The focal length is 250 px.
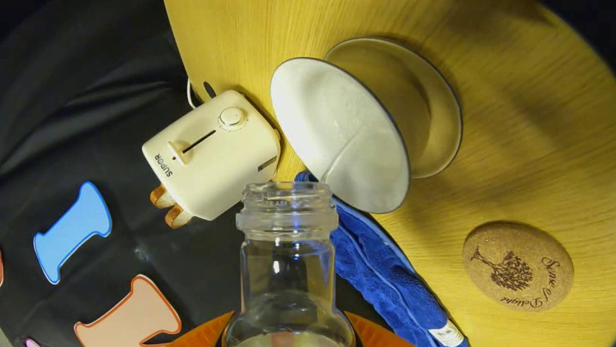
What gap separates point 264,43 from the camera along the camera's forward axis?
0.704 ft

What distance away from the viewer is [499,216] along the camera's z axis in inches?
5.25

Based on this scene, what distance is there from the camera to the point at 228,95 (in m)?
0.339

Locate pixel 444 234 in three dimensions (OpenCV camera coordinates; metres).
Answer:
(0.128, 0.058, 0.197)

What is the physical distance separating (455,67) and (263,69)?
0.676 ft

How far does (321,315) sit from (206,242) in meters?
0.452

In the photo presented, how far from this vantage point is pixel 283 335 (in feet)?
0.245

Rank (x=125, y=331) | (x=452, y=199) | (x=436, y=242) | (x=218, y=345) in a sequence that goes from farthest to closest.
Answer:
(x=125, y=331)
(x=436, y=242)
(x=452, y=199)
(x=218, y=345)

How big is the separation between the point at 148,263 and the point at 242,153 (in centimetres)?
36.8

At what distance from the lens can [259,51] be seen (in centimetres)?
23.1

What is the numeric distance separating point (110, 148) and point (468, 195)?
1.958 feet

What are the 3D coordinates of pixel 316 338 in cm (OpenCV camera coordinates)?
(0.5, 7.2, 7.5)

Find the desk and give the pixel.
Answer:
[537,127]

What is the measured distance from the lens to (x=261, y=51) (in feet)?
0.755

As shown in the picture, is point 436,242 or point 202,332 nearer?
point 202,332

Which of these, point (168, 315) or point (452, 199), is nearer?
point (452, 199)

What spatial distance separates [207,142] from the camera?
0.304m

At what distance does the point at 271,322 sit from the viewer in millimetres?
80
